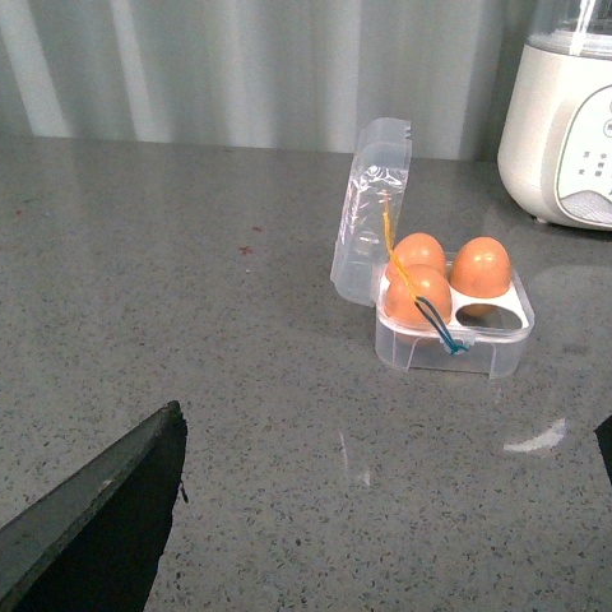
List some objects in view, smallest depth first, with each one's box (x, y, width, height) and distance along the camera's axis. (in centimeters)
- clear plastic egg carton: [375, 268, 159, 111], 30.9 cm
- brown egg: [384, 265, 69, 64], 31.3 cm
- brown egg: [450, 237, 61, 79], 34.4 cm
- brown egg: [385, 232, 61, 48], 34.8 cm

